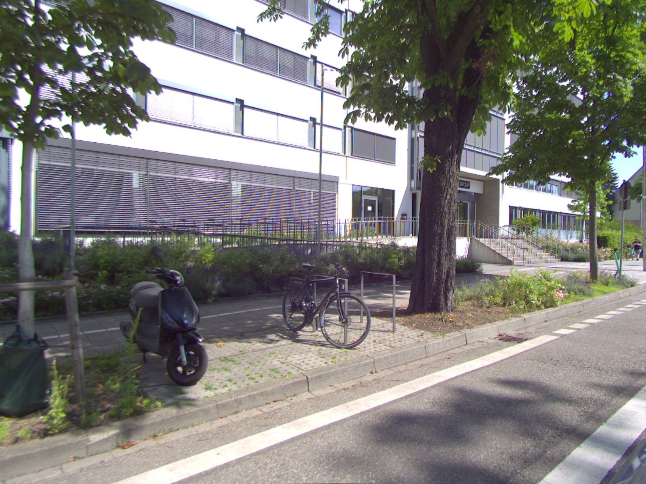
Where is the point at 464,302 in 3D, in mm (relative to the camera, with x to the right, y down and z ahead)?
(3018, 1243, 8423)

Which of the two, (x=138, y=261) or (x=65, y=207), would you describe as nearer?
(x=138, y=261)

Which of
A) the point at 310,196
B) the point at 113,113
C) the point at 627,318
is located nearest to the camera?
the point at 113,113

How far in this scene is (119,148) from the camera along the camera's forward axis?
1476 centimetres

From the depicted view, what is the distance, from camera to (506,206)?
3269cm

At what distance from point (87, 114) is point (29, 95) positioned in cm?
45

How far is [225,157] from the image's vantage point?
1746 cm

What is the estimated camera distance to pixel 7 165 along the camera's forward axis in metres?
12.4

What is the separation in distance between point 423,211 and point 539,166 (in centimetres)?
741

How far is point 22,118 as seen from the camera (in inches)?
138

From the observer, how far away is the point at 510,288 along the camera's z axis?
9.01 metres

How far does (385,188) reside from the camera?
2670cm

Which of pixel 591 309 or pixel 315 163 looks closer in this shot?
pixel 591 309

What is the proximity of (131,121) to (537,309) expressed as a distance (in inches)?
305

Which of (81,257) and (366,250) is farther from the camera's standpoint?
(366,250)

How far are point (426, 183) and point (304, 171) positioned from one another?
43.3 feet

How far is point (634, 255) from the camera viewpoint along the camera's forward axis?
26194 mm

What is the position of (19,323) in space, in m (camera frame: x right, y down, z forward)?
(-4.86, 1.25, 6.61)

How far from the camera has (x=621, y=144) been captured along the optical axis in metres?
11.0

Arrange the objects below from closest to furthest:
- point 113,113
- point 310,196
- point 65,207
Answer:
point 113,113
point 65,207
point 310,196

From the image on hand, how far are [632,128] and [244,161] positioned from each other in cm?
1443

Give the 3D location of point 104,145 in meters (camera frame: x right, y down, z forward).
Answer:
(-7.73, -3.29, 14.45)

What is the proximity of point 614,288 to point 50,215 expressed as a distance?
17929mm
